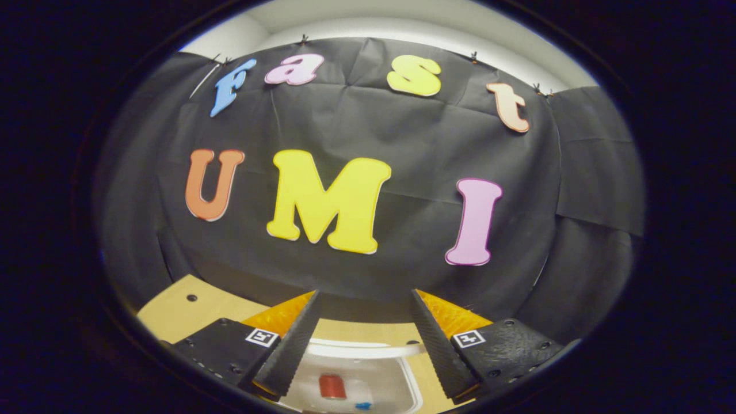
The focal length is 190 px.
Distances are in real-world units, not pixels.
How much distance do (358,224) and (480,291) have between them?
1.777ft

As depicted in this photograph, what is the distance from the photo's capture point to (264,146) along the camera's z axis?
0.486m

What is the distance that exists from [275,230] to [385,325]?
22.82 inches

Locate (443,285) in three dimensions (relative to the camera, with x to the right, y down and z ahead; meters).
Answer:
(0.250, 0.292, 0.515)

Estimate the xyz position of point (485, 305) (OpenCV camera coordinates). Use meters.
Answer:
(0.473, 0.444, 0.520)

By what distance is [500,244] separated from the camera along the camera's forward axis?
1.619 feet

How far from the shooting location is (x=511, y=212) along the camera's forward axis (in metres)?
0.476

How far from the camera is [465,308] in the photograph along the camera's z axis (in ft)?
1.758

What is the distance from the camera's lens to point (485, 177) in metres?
0.474

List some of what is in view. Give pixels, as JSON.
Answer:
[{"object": "red pop can", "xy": [331, 387]}, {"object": "small blue scrap", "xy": [363, 406]}]

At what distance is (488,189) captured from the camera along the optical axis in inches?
18.49

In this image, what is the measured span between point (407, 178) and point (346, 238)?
0.253 metres

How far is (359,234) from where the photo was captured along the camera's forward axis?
0.508 m

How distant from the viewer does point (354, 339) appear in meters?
0.486

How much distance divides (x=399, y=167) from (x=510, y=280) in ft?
2.126
